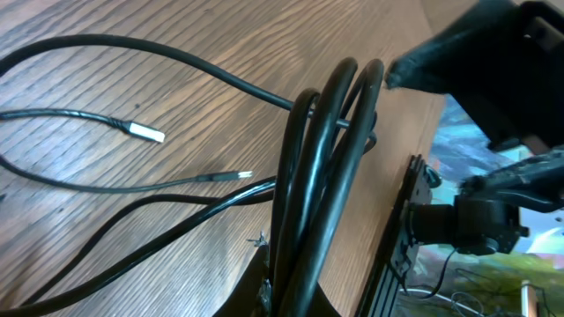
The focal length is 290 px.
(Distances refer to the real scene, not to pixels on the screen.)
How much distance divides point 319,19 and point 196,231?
34.9 centimetres

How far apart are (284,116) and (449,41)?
21.4cm

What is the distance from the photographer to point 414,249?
18.49 inches

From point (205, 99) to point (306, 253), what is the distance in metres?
0.246

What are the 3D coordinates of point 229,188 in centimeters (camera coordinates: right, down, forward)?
(-5.3, 3.0, 28.8)

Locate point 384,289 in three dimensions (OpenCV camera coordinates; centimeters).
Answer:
(15.0, 19.3, 42.1)

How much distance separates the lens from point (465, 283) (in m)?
1.437

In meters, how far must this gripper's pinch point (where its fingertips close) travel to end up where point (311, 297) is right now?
0.036

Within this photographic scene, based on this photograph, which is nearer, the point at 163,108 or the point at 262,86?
the point at 163,108

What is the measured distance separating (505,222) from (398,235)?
13.9 cm

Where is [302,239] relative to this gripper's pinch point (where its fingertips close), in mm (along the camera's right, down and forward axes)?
(5, -15, -30)

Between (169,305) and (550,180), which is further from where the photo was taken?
(169,305)

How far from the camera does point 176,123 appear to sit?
0.260 m

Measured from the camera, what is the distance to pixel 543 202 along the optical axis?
0.530 feet

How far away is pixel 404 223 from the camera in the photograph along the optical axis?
46.7 cm

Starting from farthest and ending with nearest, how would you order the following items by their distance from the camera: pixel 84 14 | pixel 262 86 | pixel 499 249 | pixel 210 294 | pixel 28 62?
pixel 499 249, pixel 262 86, pixel 210 294, pixel 84 14, pixel 28 62

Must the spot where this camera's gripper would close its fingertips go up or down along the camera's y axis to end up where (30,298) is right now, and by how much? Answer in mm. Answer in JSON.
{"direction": "down", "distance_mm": 55}

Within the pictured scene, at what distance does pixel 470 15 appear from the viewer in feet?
0.535

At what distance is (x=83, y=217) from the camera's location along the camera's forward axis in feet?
0.668

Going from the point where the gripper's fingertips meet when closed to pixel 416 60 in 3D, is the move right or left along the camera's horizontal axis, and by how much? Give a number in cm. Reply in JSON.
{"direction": "right", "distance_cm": 7.9}

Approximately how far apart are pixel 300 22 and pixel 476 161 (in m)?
0.916

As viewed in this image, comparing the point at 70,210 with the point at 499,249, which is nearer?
the point at 70,210

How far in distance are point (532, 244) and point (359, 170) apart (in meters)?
0.236

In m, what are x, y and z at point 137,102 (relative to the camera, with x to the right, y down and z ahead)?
(-0.122, -0.047, 0.239)

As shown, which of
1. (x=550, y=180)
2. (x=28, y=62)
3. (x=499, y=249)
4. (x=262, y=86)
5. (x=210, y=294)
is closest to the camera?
(x=550, y=180)

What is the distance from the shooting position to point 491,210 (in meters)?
0.382

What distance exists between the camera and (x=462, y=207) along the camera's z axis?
40.8 centimetres
